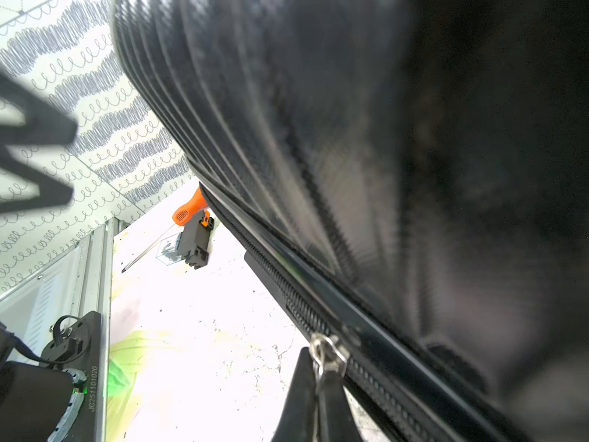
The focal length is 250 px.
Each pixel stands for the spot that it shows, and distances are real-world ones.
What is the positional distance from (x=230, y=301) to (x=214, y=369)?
0.059 m

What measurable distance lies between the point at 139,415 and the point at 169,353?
4.8 cm

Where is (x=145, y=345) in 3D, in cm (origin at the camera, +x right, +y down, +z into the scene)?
(-15.8, 12.4, 27.8)

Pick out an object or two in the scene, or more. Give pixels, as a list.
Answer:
- zipper (380, 389)

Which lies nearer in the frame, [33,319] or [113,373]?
[113,373]

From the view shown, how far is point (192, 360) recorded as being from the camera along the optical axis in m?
0.244

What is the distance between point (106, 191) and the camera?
0.464 m

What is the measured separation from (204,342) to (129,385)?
84mm

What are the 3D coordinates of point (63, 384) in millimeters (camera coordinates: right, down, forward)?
(-223, 148, 258)

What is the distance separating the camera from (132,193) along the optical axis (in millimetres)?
485

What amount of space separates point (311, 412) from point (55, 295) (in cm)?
49.8

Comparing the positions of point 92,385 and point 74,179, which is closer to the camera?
point 92,385

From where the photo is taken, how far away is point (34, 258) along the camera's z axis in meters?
0.467

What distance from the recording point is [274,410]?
0.621 feet

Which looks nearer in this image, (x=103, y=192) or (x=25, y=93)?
(x=25, y=93)

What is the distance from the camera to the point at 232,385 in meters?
0.214

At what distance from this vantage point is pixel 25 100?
0.104 meters

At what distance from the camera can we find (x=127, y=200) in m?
0.488
